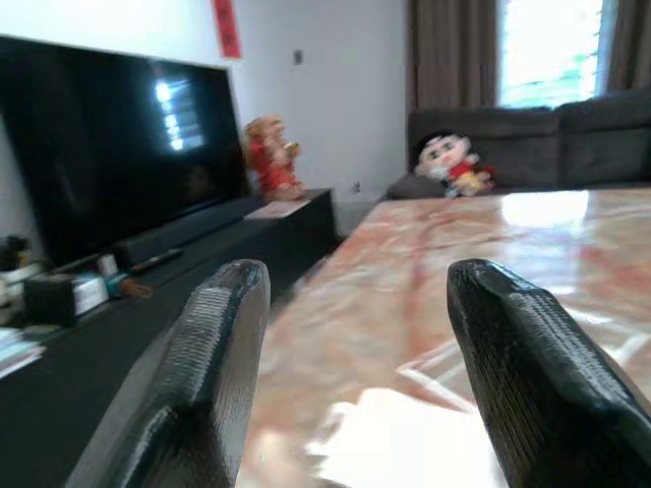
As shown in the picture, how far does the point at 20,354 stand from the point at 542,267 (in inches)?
36.63

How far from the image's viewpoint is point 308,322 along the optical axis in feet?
1.59

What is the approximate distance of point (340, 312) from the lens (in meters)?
0.50

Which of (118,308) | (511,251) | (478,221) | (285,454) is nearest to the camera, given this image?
(285,454)

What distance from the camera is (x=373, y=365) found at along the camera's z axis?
0.39 m

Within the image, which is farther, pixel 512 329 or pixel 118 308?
pixel 118 308

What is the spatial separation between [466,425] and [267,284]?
0.24 meters

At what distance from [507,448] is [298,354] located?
1.199ft

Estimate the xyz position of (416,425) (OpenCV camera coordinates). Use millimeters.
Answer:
(60, 127, 281)

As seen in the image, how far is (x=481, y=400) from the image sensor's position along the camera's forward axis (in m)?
0.08

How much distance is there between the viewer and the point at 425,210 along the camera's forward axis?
927mm

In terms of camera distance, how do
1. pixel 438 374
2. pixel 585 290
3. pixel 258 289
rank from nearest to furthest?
pixel 258 289 → pixel 438 374 → pixel 585 290

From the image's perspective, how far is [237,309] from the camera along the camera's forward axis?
0.229ft

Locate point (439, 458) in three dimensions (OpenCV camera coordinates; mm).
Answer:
(68, 134, 253)

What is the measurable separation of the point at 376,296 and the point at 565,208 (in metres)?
0.54

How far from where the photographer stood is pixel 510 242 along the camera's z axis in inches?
26.16

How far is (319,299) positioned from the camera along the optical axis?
54.2cm

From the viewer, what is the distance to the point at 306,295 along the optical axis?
1.830 ft

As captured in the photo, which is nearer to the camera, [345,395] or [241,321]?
[241,321]

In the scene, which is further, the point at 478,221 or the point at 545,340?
the point at 478,221

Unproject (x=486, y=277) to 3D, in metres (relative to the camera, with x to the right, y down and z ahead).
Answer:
(0.033, 0.007, 0.085)

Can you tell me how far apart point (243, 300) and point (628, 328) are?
44.8cm
